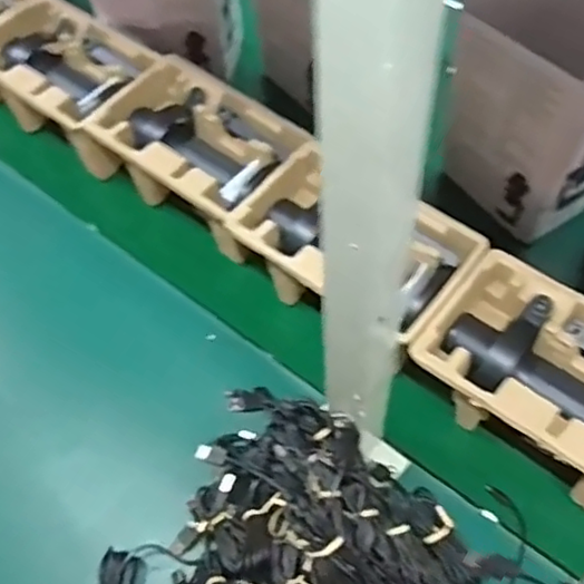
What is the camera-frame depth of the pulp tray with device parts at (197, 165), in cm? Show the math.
Edges: (80, 127), (308, 139)
Real size across the view ≈ 26.5 cm
Size in the image = √((308 − 80)² + (139 − 127)²) = 228 px
Focal length ≈ 700 px
Depth = focal length × real size ÷ size in the image = 700 × 26.5 ÷ 228 = 81.4 cm
